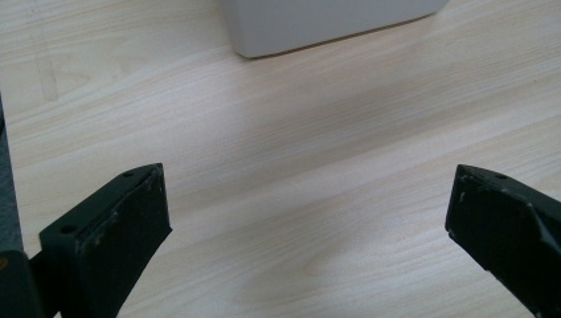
[INFO] camera range to point (406,23): 0.207 m.
[INFO] point (439,227) distance from point (434,157): 0.044 m.
[INFO] range point (373,31) to point (406,23): 0.026 m.
[INFO] point (274,147) observed depth: 0.186 m.
[INFO] point (439,227) range from camera: 0.176 m.
[INFO] camera depth of point (285,296): 0.167 m.
[INFO] point (373,31) depth estimate: 0.205 m.
